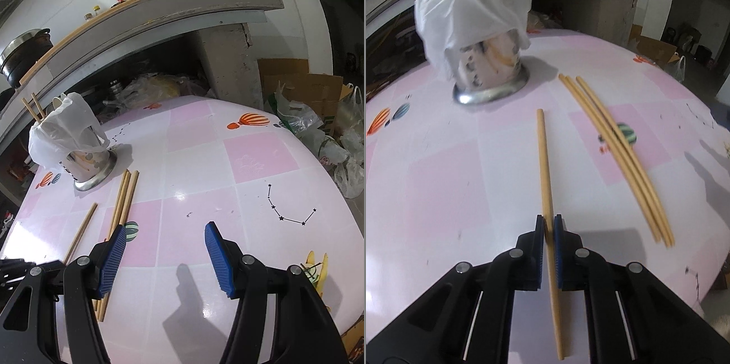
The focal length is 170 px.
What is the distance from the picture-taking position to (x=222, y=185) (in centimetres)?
22.0

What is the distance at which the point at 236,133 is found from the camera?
281 mm

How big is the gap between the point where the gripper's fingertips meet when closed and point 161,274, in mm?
71

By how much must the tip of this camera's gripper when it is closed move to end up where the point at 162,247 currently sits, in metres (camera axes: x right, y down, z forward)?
(-0.009, 0.037, 0.060)

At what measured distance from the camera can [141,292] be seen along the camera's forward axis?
0.15m

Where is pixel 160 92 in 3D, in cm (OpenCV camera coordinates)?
(-6.1, -27.9, 48.0)

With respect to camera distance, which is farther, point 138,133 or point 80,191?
point 138,133

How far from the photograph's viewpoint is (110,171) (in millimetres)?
321

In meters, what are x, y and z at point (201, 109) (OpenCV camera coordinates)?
(0.048, -0.168, 0.376)

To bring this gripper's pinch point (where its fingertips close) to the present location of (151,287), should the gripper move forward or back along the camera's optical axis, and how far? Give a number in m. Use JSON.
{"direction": "forward", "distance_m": 0.029}

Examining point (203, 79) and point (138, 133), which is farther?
point (203, 79)

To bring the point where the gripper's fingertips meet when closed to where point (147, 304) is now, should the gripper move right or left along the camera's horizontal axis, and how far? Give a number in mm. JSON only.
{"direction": "left", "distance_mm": 21}

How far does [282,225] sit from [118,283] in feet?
0.64

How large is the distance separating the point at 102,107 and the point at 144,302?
3.045 ft

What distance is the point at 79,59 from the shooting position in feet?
0.90

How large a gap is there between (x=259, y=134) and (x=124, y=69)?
0.77 m

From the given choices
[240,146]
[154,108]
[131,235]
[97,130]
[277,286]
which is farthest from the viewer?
[154,108]

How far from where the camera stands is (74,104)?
8.67 inches

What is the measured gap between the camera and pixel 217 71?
1.224 ft

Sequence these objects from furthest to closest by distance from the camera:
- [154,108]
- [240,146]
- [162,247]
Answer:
[154,108], [240,146], [162,247]

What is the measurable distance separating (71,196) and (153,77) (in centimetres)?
44.4

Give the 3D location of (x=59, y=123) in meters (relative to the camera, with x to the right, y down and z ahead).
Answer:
(-0.192, -0.094, 0.211)

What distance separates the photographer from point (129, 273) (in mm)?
174

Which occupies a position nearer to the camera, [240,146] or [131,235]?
[131,235]

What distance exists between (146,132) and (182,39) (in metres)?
0.60

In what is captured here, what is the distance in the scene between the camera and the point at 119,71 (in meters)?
0.70

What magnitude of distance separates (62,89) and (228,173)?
496mm
